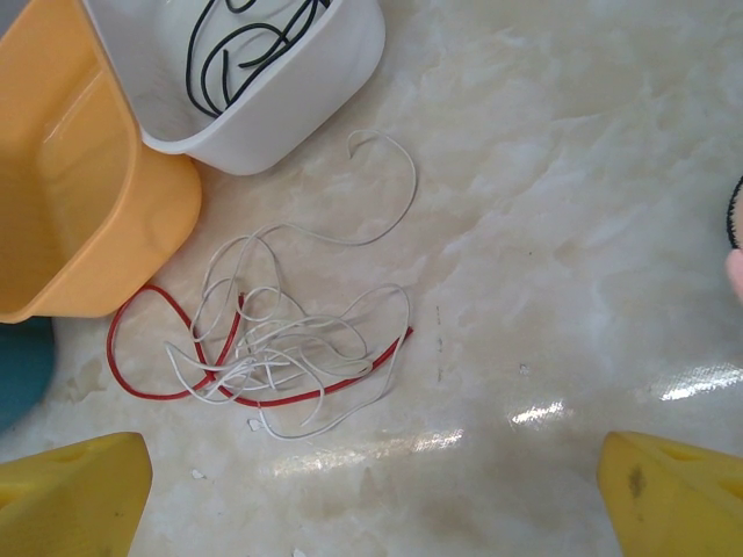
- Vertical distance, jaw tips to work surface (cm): 13
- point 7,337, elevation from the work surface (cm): 5
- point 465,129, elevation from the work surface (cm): 0
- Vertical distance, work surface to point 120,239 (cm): 6
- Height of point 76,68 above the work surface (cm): 2
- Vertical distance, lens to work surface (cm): 22
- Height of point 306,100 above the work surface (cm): 4
